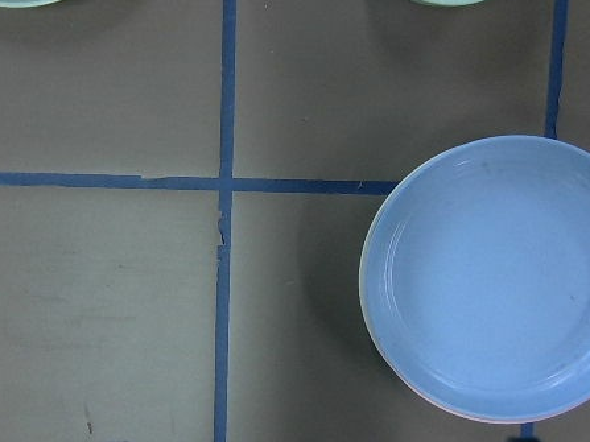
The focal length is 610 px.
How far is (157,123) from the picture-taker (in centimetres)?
46.0

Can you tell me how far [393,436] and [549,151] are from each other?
0.808 ft

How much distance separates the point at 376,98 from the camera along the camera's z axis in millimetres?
463

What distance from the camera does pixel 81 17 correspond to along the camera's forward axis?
452mm

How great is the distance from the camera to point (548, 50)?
0.463 meters

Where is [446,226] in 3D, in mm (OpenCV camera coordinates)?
(114, 4, 464)

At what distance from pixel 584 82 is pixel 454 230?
0.146 metres

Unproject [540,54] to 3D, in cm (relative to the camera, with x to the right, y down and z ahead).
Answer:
(18.2, -12.3, 46.3)

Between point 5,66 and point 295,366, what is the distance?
31.9 cm

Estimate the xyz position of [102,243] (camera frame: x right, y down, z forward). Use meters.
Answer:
(-0.149, 0.017, 0.466)

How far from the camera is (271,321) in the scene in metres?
0.476

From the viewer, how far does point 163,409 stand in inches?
18.85

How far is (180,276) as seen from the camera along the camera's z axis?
47.0 centimetres

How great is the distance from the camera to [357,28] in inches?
18.04

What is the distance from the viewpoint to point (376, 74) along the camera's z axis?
461 mm

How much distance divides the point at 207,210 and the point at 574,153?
0.871 feet

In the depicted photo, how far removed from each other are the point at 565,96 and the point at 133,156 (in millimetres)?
327

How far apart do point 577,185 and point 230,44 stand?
27.2 cm
